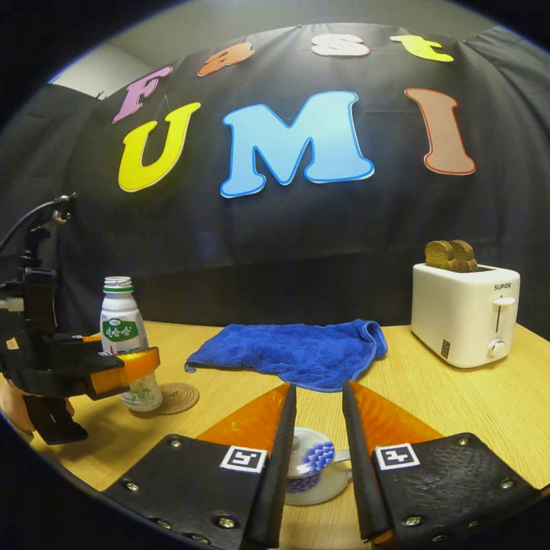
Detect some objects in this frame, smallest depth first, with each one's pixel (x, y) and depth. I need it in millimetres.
1. round wooden coaster: [177, 397]; 274 mm
2. white toaster: [468, 319]; 286 mm
3. blue towel: [313, 357]; 385 mm
4. brown letter I: [447, 154]; 472 mm
5. blue letter M: [325, 121]; 484 mm
6. yellow letter U: [133, 176]; 534 mm

